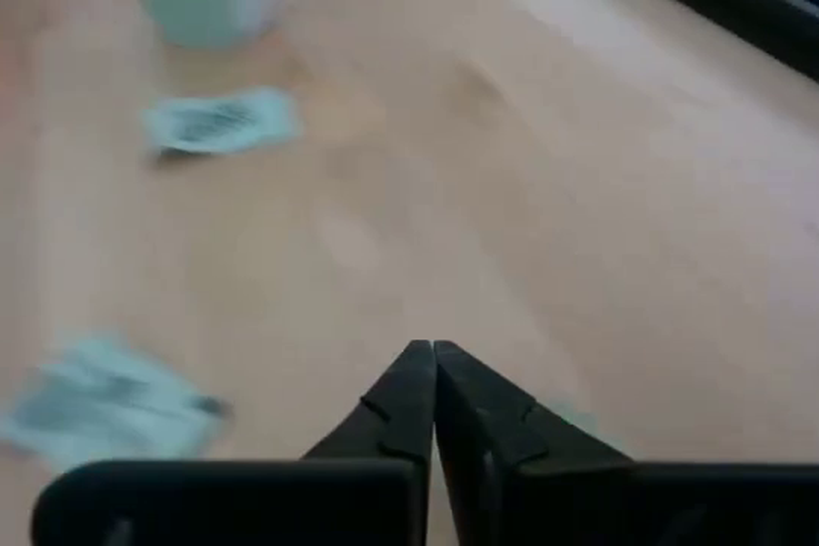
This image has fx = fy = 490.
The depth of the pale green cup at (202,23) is 224 mm.
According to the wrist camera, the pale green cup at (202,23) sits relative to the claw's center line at 85 mm up.
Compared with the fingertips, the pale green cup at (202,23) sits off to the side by 93 mm to the left.
